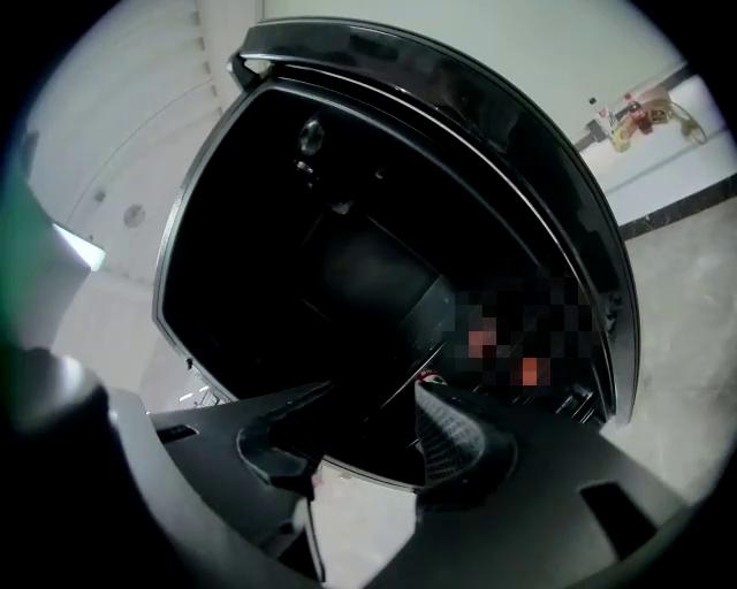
(1) what is distance of the shelf at (397, 288) to the camera
Give it in centimetres.
Solution: 44.2
(2) Give me the range from the camera to the spot at (358, 284). Give it in centimetres.
Solution: 44.4
(3) How big is the depth gap between the spot at (343, 259) and the spot at (472, 190) (centimetres)?
Solution: 32.0
